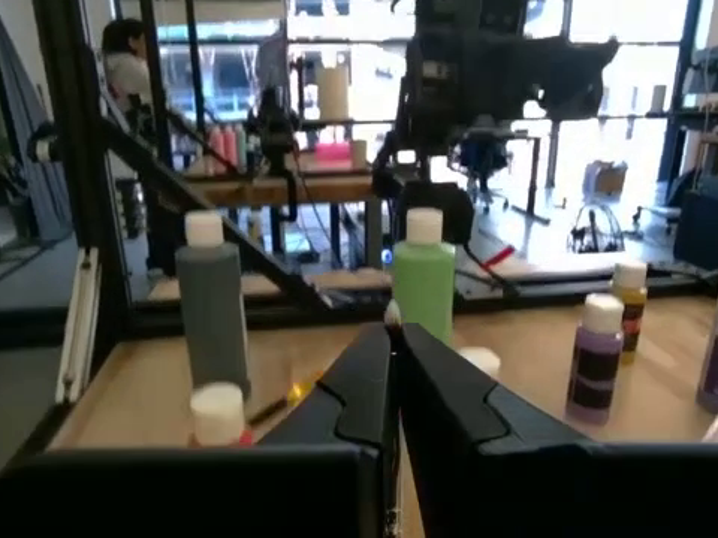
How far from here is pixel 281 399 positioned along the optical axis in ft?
1.358

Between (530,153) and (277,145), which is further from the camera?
(530,153)

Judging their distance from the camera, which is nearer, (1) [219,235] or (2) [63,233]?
(1) [219,235]

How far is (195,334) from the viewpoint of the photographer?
386 millimetres

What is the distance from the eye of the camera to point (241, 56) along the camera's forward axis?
11.924 feet

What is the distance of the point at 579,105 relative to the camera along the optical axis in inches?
15.95

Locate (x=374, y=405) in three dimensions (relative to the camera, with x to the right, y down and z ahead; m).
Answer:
(0.002, 0.019, 0.068)

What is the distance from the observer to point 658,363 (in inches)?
18.47

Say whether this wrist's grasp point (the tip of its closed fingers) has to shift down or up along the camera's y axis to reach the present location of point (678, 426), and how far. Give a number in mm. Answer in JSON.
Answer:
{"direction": "down", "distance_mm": 106}

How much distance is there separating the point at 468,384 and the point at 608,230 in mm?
2810

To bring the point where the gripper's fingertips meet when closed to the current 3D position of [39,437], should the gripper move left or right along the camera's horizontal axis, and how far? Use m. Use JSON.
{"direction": "left", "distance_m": 0.258}

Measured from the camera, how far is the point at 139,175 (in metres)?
0.477

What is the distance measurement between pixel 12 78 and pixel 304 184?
288.4cm

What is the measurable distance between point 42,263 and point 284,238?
1637mm

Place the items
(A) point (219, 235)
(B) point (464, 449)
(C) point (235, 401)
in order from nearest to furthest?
(B) point (464, 449) → (C) point (235, 401) → (A) point (219, 235)

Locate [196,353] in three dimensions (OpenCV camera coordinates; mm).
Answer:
(-131, 68, 392)

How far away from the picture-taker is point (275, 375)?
18.01 inches

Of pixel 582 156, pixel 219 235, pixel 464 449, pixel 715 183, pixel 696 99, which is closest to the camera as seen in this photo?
pixel 464 449

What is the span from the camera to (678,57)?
147.13 inches

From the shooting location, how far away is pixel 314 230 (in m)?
2.977

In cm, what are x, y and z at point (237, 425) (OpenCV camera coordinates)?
(-6.4, 8.2, 25.5)

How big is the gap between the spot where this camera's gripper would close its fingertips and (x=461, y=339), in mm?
426

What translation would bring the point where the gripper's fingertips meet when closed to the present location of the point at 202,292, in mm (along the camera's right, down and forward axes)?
(-129, 0, 262)

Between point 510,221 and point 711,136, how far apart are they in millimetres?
1339

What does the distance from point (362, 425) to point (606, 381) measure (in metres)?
0.370

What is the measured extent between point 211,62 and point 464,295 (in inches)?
143.07

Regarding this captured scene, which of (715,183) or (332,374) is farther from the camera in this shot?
(715,183)
